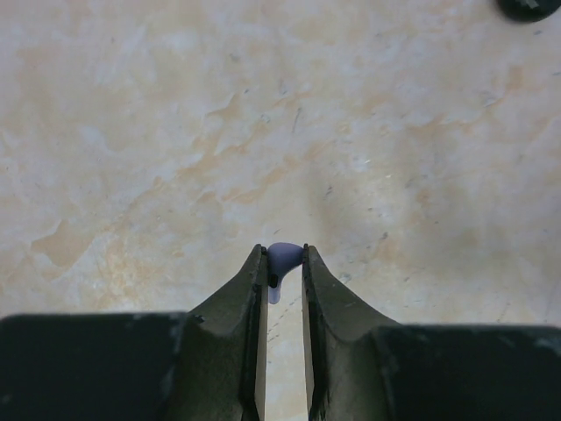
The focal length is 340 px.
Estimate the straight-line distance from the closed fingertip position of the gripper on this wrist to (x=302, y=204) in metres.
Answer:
0.102

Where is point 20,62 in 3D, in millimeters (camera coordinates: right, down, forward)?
(-176, -99, 226)

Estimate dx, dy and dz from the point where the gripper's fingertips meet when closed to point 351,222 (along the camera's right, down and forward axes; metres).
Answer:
(0.048, -0.011, 0.102)

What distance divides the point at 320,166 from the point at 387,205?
2.27 inches

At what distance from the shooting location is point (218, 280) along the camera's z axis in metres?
0.247

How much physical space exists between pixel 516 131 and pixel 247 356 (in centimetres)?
28.0

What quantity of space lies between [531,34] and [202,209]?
0.901 feet

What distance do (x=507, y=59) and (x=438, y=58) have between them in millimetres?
53

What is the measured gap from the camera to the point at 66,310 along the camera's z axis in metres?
0.240

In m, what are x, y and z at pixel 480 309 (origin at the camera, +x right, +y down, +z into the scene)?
(0.152, 0.076, 0.264)

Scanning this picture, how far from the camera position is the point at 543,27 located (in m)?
0.252

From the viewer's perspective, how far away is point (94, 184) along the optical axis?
235mm

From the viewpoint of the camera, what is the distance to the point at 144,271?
0.242m

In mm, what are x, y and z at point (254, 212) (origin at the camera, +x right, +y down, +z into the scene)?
(-22, 1, 245)

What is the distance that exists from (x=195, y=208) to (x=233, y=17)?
135 millimetres

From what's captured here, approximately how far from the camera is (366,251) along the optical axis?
0.833 ft

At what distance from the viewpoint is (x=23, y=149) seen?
230mm

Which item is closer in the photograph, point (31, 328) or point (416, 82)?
point (31, 328)

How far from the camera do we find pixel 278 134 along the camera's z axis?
0.243 m

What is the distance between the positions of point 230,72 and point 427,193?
0.547ft

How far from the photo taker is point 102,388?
0.030 metres

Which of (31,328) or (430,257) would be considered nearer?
(31,328)

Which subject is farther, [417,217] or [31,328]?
[417,217]

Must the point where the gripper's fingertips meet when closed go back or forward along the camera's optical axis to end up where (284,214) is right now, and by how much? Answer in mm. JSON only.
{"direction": "forward", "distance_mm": 98}

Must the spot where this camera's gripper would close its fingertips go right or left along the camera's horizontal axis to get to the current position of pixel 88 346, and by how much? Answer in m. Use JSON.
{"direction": "left", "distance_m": 0.020}
